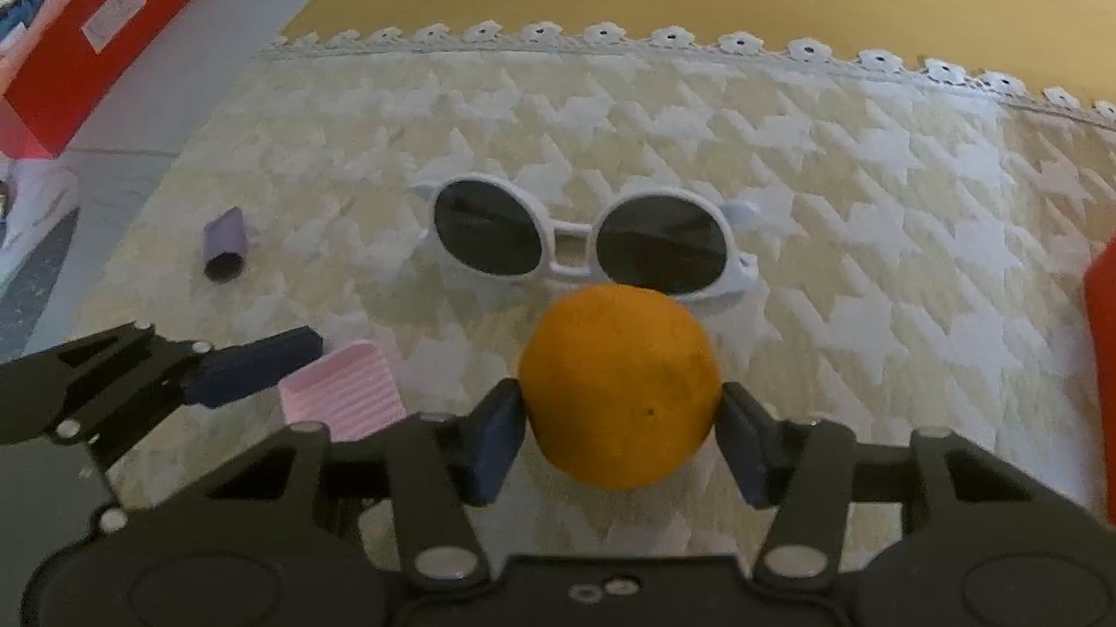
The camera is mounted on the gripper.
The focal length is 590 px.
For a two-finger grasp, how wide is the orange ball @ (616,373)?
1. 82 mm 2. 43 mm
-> 2
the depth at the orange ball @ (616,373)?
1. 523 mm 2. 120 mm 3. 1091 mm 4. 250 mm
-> 2
